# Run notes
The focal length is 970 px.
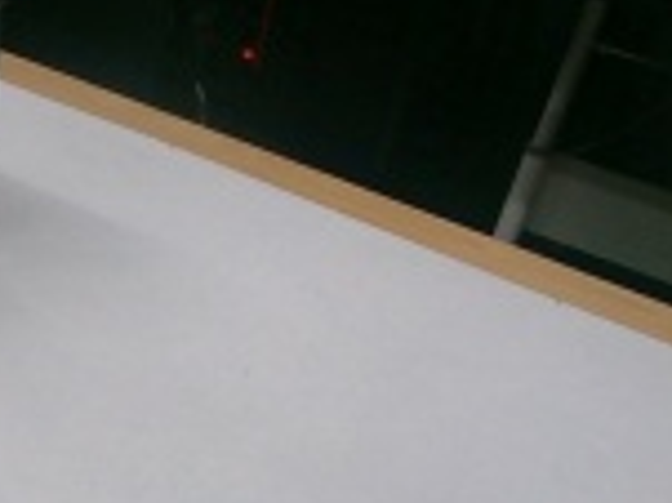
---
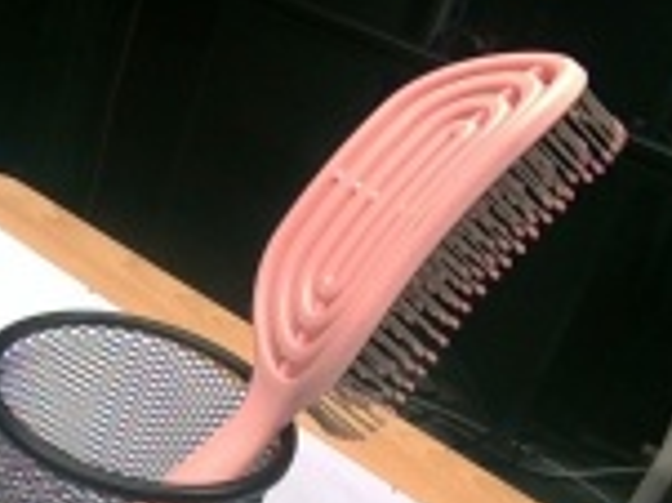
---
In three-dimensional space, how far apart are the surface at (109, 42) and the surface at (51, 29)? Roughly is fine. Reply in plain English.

I'd say 0.1 meters.

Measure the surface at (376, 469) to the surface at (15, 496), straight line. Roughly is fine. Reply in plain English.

They're about 0.3 meters apart.

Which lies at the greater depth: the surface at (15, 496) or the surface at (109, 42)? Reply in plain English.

The surface at (109, 42), it's more distant.

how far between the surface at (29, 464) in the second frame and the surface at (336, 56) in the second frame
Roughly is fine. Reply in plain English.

Looks like 1.4 meters.

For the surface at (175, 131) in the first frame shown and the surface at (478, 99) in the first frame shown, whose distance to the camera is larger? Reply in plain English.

The surface at (478, 99) in the first frame shown, by depth.

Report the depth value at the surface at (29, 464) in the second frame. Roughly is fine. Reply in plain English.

That's 0.2 meters.

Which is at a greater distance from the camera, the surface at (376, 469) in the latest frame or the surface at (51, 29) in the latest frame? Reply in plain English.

The more distant is the surface at (51, 29) in the latest frame.

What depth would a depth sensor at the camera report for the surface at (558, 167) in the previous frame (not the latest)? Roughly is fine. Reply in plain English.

Maybe 1.8 meters.

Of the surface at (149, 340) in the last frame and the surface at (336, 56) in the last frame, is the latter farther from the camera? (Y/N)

Y

